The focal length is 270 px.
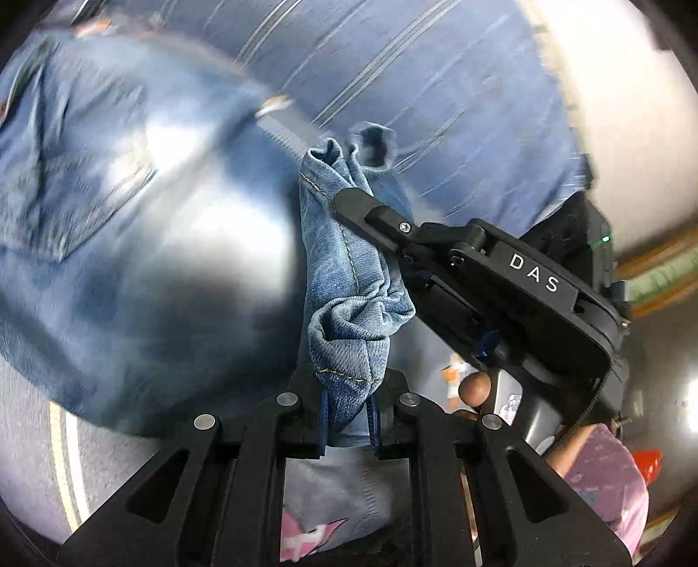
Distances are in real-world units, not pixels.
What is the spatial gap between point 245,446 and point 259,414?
0.045 ft

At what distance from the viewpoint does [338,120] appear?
35.0cm

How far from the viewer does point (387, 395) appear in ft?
0.29

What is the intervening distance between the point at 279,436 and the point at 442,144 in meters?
0.47

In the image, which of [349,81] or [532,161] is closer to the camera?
[349,81]

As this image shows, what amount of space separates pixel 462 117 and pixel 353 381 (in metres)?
0.45

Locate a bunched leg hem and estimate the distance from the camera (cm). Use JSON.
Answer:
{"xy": [349, 349], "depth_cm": 9.2}

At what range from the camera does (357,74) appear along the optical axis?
0.29 meters

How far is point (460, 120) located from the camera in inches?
14.07

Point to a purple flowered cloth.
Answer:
(607, 476)

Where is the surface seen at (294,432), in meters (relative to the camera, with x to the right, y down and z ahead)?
(-0.015, 0.044, 0.071)

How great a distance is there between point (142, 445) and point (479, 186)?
1.959ft

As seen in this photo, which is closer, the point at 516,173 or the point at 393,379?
the point at 393,379

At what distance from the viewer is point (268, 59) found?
0.26 meters

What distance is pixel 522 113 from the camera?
1.147 feet

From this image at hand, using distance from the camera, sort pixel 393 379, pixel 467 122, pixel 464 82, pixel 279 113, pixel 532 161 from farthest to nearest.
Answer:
pixel 532 161
pixel 467 122
pixel 464 82
pixel 279 113
pixel 393 379

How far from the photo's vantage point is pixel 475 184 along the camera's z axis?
460 mm

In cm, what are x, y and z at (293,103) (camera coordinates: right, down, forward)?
(-7.4, -26.2, 31.7)

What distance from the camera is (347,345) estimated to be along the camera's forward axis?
9.3cm
